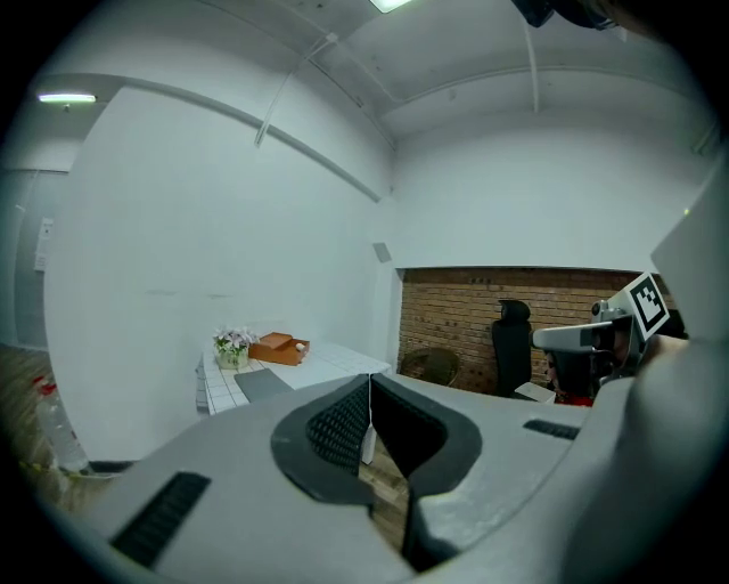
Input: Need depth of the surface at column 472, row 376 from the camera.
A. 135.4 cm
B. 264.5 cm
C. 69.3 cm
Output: A.
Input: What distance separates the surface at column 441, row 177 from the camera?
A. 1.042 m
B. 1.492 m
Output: B.
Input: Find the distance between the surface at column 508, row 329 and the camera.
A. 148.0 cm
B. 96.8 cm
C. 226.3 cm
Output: B.
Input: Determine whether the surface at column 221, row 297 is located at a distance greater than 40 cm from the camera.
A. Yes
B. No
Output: A.
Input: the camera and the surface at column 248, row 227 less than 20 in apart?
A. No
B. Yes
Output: A.
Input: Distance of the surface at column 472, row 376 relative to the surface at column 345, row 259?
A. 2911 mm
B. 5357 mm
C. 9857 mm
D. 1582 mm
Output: D.
